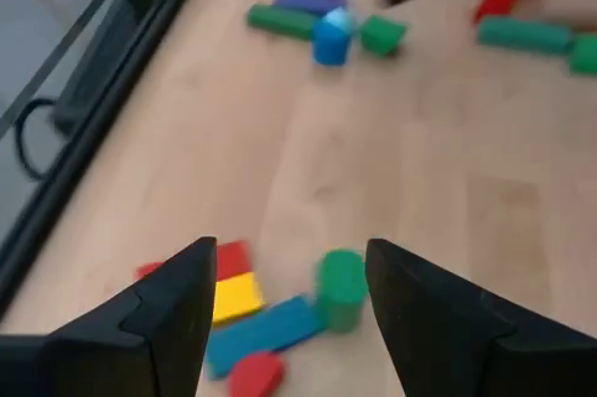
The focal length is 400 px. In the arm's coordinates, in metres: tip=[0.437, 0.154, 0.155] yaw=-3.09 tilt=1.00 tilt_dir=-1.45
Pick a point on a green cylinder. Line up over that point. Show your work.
Green cylinder: at (342, 285)
Where the gripper would land: (301, 384)
Offset right in the image ≈ 0.024 m
Offset up in the image ≈ 0.035 m
Image right, in the arm's axes = (cos(yaw), sin(yaw)) = (cos(-3.09), sin(-3.09)) = (-0.999, -0.052)
Image up, in the arm's axes = (-sin(yaw), cos(yaw)) = (0.052, -0.999)
Move = offset right × image right + offset up × image up = 0.024 × (-0.999, -0.052) + 0.035 × (0.052, -0.999) = (-0.022, -0.036) m
Goal = tip + move = (0.437, 0.154) + (-0.022, -0.036) = (0.415, 0.118) m
Distance to move = √((-0.022)² + (-0.036)²) = 0.042 m
Lined up before the move (within 0.02 m)? 0.042 ≥ 0.02, so no
